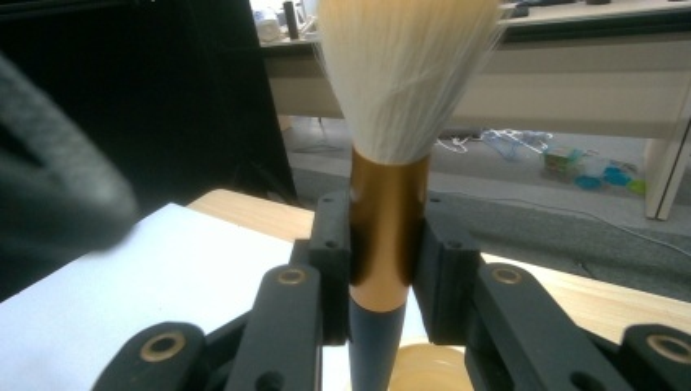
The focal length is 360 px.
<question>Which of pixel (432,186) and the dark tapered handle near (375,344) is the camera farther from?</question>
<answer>Pixel (432,186).</answer>
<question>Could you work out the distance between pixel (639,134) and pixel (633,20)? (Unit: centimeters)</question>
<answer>40.2cm.</answer>
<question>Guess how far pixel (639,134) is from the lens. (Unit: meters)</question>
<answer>1.282m.</answer>
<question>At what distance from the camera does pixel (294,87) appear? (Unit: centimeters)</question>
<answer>190.9cm.</answer>
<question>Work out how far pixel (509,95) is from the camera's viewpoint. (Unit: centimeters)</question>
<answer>143.0cm.</answer>
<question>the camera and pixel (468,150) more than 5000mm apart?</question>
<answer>No.</answer>
